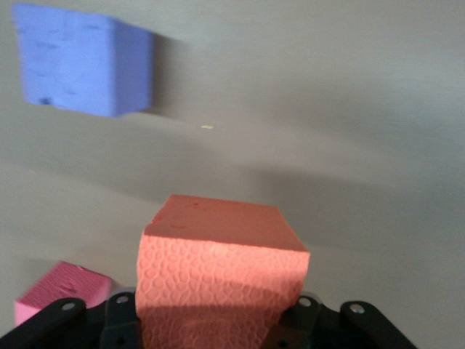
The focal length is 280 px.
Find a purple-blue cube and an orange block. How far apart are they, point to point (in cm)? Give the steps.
Purple-blue cube: at (86, 62), depth ~ 17.1 cm
Orange block: at (223, 263), depth ~ 10.4 cm
Offset across the image ~ 13.4 cm
Depth offset = 17.1 - 10.4 = 6.7 cm
Distance = sqrt(offset across the image**2 + depth offset**2) = sqrt(13.4**2 + 6.7**2) = 15.0 cm
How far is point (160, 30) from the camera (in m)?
0.214
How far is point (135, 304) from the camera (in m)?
0.111
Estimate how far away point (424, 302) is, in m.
0.270
